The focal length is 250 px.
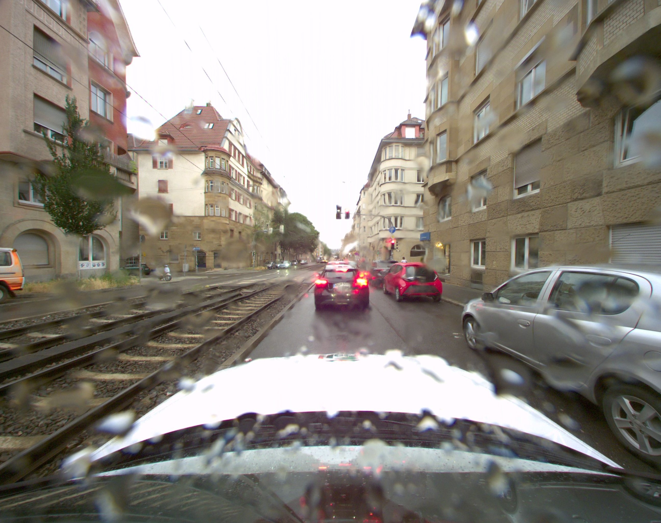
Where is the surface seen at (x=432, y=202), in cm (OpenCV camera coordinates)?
(692, -402, 1763)

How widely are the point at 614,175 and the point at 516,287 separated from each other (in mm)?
5635

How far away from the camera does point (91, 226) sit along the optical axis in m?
12.2

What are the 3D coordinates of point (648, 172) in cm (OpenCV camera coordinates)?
(680, -187, 536)

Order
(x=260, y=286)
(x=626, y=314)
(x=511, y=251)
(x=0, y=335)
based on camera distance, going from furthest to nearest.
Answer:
(x=260, y=286), (x=511, y=251), (x=0, y=335), (x=626, y=314)

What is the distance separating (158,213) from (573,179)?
42161 millimetres

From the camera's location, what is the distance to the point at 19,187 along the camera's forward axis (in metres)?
12.6

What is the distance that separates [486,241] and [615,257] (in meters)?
5.09

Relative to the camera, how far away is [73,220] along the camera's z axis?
11816mm

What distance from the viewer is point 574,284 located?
9.40 ft

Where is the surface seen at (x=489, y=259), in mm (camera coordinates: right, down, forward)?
(6844, -29, 10979)

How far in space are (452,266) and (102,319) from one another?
1543 centimetres

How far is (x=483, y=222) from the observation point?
11.4 m

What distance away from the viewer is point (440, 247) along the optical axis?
1712 centimetres

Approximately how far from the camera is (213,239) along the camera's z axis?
34.6 meters

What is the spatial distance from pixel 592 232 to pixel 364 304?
6.37 meters

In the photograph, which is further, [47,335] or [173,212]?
[173,212]

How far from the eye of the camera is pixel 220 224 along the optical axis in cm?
3440

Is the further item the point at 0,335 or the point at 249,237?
the point at 249,237

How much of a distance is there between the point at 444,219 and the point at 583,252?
959cm

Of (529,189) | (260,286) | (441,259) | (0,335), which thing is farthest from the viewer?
(441,259)

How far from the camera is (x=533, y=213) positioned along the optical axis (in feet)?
27.8

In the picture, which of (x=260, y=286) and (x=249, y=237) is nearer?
(x=260, y=286)
